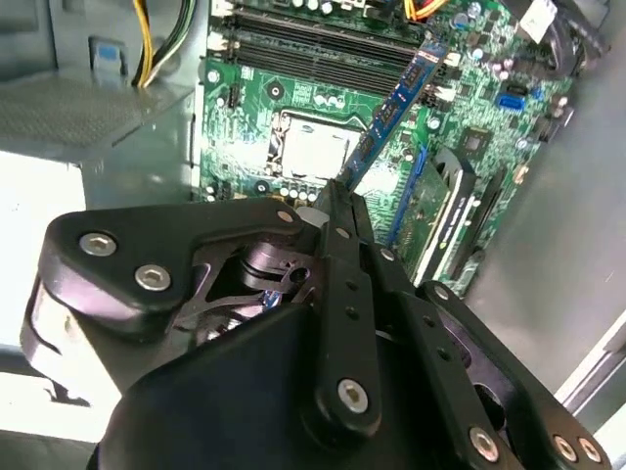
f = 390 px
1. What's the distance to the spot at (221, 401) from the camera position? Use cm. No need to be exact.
About 6 centimetres
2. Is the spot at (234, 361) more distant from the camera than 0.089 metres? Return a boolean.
False
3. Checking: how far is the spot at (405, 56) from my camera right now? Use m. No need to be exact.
About 0.25 metres
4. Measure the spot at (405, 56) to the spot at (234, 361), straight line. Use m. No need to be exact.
About 0.24 metres
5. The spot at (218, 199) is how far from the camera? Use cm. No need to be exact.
About 31 centimetres
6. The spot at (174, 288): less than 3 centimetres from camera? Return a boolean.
False
